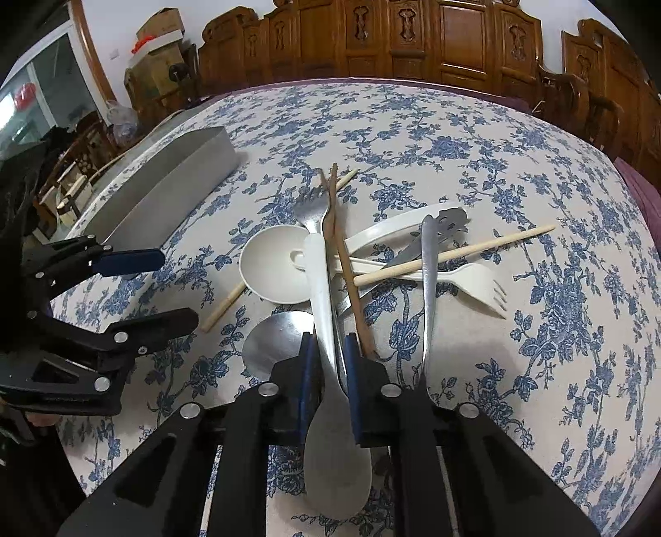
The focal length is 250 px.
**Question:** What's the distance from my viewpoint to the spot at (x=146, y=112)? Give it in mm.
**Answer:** 1147 millimeters

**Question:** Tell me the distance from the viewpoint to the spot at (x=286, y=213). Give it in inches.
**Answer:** 8.4 inches

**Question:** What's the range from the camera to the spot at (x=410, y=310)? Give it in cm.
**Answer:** 14.5 centimeters

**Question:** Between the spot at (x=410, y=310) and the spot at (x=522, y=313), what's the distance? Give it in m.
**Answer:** 0.078 meters

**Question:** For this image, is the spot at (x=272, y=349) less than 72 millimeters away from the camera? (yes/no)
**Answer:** No

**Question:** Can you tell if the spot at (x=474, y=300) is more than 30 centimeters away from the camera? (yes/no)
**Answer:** No

